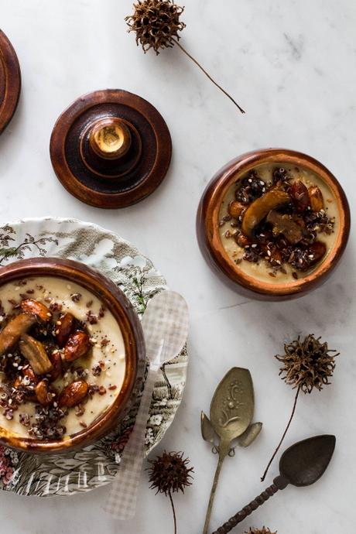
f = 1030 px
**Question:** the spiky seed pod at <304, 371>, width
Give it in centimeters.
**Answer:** ~4.2 centimetres

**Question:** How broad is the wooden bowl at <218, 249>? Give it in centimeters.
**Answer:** ~10.5 centimetres

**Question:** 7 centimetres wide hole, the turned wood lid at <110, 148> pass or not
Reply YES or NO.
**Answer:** NO

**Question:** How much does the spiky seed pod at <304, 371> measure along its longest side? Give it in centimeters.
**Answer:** ~10.9 centimetres

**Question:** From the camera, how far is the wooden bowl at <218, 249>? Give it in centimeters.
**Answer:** ~69.7 centimetres

